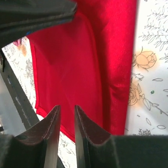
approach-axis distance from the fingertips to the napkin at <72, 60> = 9.0 centimeters.
